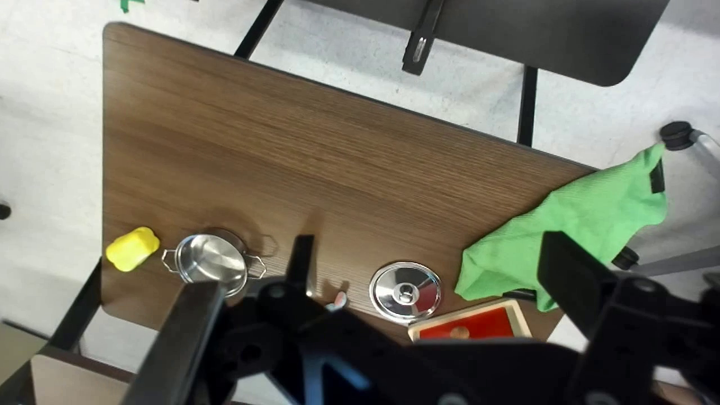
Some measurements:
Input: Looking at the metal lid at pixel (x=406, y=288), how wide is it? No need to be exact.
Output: Looks like 9 cm.
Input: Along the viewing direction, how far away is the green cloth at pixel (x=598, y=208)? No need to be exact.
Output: About 45 cm.
